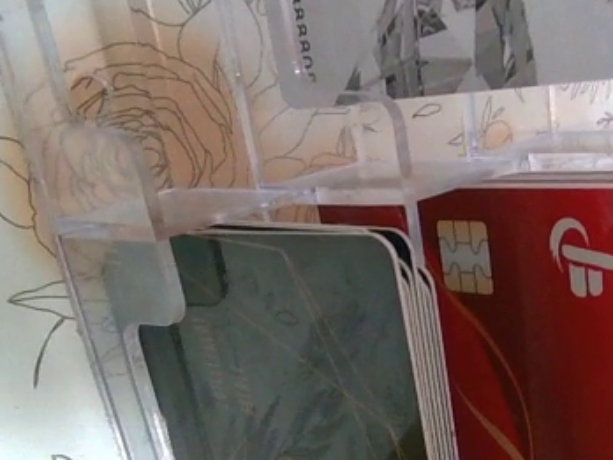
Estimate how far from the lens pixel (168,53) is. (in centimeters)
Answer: 12.4cm
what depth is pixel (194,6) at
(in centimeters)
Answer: 12.6cm
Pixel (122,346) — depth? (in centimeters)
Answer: 12.3cm
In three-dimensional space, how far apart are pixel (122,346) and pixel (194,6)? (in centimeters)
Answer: 6.0cm
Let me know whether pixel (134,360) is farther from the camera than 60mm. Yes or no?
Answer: yes
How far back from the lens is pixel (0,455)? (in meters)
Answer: 0.115m
